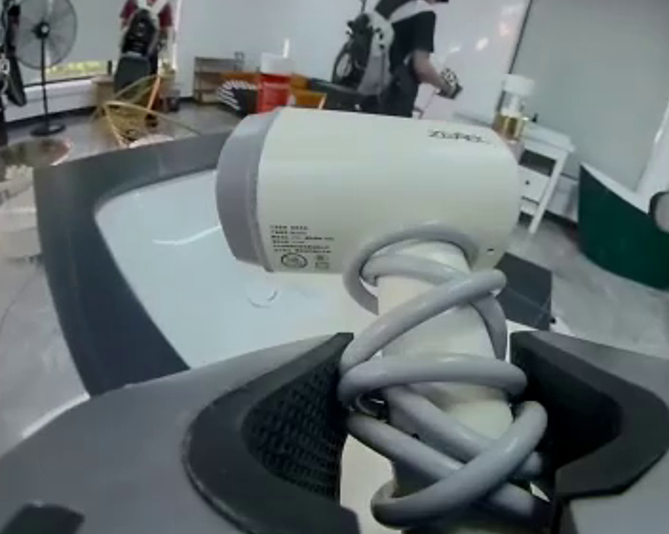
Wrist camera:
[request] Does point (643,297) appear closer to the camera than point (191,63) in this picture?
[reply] Yes
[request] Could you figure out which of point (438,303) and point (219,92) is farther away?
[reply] Point (219,92)
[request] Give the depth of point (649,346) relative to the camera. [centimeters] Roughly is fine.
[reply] 106 cm
